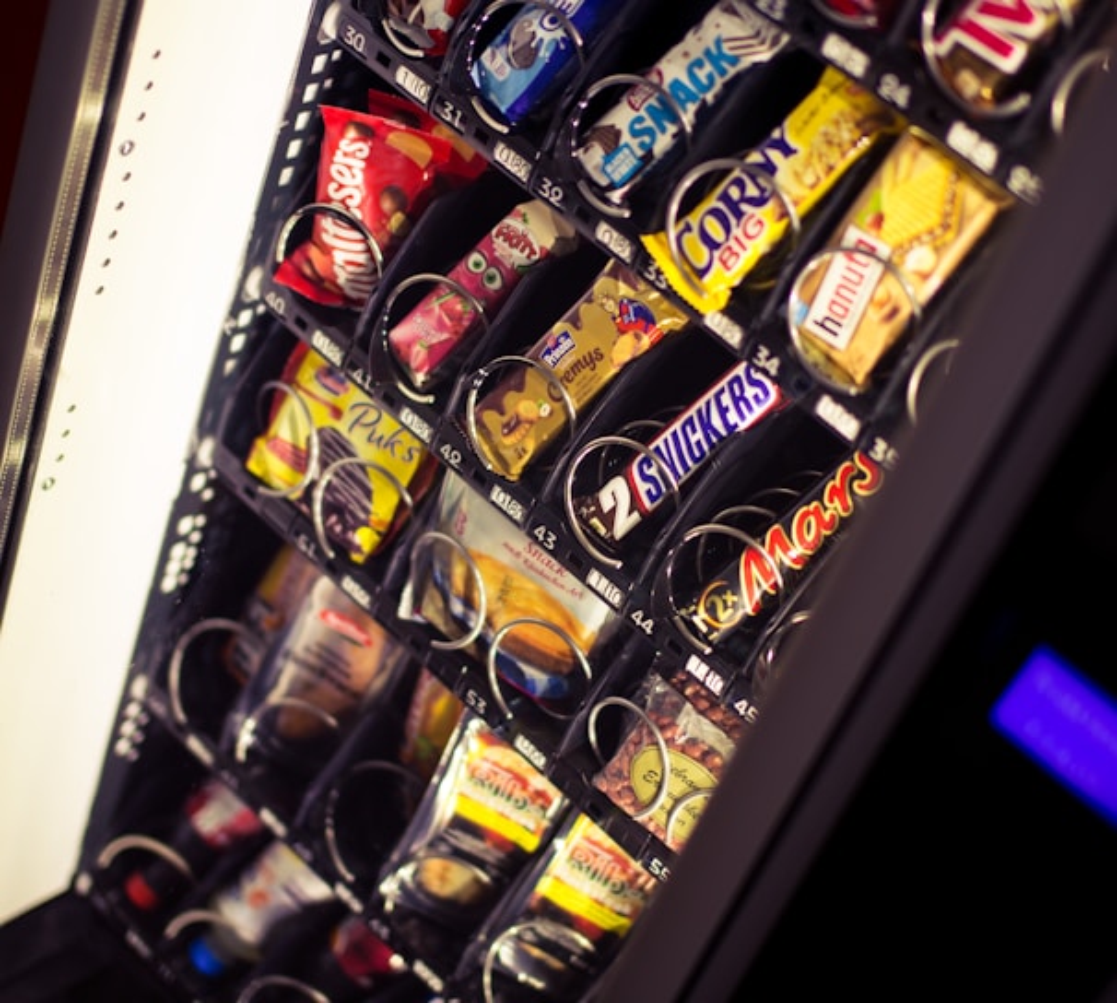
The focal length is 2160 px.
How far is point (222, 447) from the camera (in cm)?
119.0
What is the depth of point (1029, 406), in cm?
75.4
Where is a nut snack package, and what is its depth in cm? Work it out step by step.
Location: (568, 367)
Endpoints: (482, 456), (651, 286)
Apparent span = √((651 − 482)² + (456 − 286)²) = 240 px
Real span ≈ 12.0 cm
Depth = focal length × real span / apparent span = 2160 × 12.0 / 240 = 108.0 cm
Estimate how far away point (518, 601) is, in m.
1.137
